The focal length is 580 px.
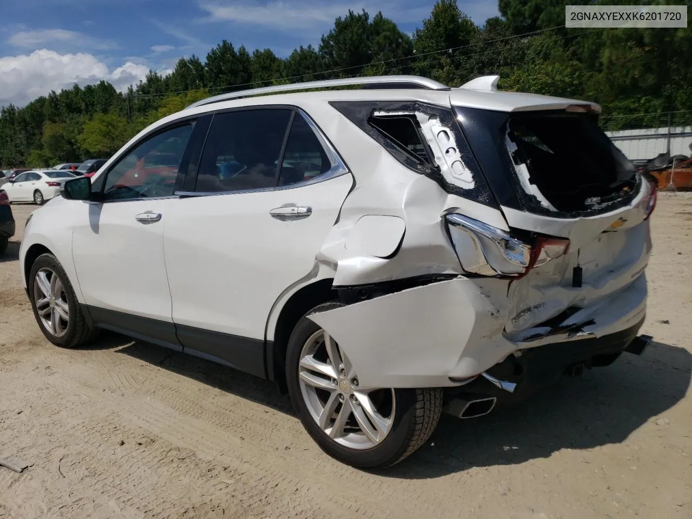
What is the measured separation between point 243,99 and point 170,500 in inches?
95.0

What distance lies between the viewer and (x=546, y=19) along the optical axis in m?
38.9

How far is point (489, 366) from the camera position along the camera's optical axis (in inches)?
102

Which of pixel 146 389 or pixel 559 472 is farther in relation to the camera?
pixel 146 389

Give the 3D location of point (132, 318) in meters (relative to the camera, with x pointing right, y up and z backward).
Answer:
(-1.55, -0.42, -4.19)

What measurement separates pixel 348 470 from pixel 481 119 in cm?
190

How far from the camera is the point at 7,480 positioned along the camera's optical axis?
9.93ft

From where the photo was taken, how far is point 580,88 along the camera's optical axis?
2762 cm

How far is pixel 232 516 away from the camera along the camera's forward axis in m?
2.70

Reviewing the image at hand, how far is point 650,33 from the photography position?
20.2 m

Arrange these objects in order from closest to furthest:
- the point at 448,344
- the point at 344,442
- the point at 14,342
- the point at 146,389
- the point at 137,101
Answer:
the point at 448,344 < the point at 344,442 < the point at 146,389 < the point at 14,342 < the point at 137,101

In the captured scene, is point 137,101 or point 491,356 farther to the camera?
point 137,101

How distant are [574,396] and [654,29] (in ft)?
67.9

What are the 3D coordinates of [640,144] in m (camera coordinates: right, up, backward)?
(12.76, 4.99, -25.06)

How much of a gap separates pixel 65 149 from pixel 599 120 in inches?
2606

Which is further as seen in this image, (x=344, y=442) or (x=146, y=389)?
(x=146, y=389)

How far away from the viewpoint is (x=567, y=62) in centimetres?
3189

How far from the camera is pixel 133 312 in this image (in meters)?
4.15

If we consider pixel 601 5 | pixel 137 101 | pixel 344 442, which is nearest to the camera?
pixel 344 442

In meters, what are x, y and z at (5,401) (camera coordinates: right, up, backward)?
(-2.33, -0.97, -3.96)

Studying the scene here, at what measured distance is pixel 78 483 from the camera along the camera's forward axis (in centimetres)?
298

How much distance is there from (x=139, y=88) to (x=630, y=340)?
7021 centimetres

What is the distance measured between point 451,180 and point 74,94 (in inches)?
3170
